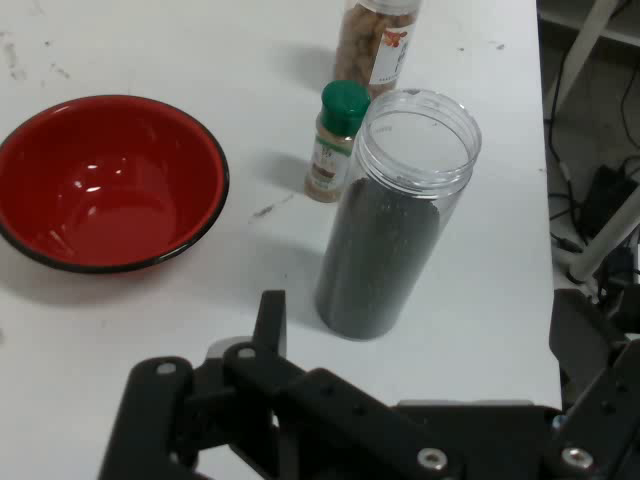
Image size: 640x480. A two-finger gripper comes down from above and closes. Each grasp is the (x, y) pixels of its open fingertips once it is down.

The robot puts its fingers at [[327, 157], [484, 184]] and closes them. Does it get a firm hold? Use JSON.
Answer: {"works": true}

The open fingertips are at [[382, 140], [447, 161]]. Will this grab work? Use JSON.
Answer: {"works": false, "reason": "too_narrow"}

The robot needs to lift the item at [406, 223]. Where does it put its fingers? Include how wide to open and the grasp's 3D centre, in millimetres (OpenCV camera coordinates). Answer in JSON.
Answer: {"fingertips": [[335, 142], [483, 196]], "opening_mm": 85, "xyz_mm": [47, -38, 327]}

